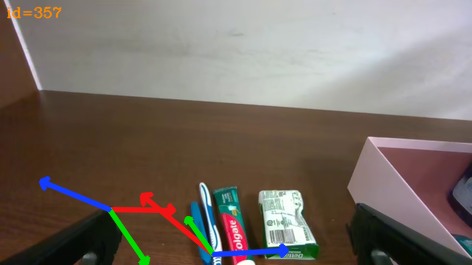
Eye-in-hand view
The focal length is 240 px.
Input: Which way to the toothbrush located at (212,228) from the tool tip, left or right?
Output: left
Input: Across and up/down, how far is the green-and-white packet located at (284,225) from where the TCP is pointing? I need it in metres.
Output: right by 0.052; down by 0.134
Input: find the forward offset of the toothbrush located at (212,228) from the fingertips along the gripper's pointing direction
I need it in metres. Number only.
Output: 0.130
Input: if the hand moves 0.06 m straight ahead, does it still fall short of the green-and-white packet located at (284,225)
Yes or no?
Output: yes
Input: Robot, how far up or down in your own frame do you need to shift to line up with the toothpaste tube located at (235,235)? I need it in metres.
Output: down by 0.146
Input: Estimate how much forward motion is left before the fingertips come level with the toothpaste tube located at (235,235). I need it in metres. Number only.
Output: 0.116
